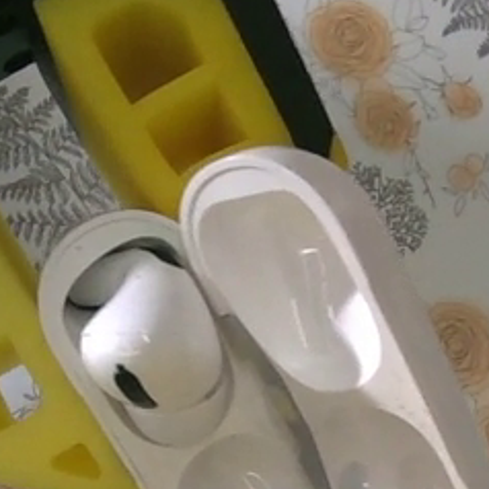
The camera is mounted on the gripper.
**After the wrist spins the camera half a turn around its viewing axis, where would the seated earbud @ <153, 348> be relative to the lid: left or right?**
Right

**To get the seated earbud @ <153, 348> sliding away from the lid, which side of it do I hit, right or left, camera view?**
Right

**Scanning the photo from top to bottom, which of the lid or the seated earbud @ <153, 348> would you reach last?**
The seated earbud

